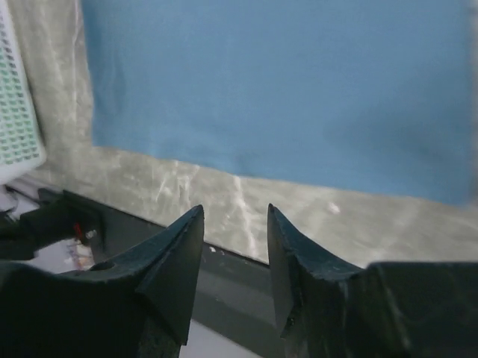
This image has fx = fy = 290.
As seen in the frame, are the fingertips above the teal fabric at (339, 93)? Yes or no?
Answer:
No.
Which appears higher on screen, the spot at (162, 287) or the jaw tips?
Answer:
The jaw tips.
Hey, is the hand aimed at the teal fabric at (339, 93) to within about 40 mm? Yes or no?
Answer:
No.
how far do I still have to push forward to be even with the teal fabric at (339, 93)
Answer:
Approx. 93 mm.
